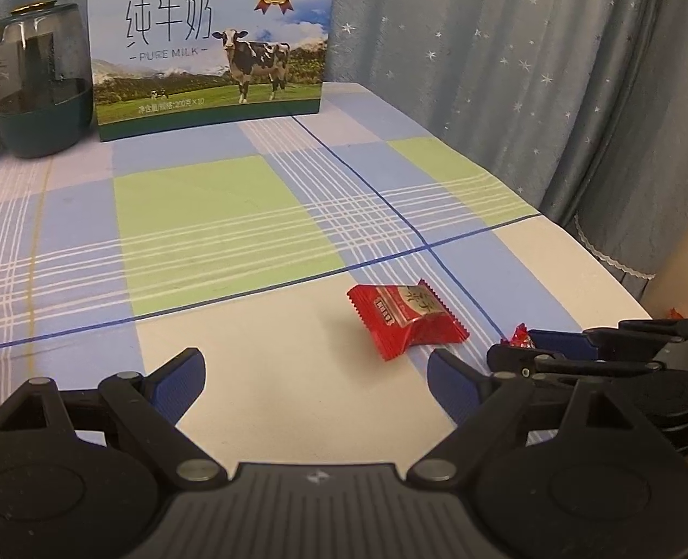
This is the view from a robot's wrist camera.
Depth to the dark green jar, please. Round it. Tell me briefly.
29 cm, roughly.
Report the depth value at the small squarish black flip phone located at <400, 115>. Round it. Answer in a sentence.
I don't see the small squarish black flip phone anywhere in the frame.
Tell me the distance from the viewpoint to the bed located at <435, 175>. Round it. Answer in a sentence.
There isn't a bed in this view.
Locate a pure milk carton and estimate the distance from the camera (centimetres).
<211, 45>, 37 cm
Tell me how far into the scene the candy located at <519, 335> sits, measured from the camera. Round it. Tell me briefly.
24 cm.
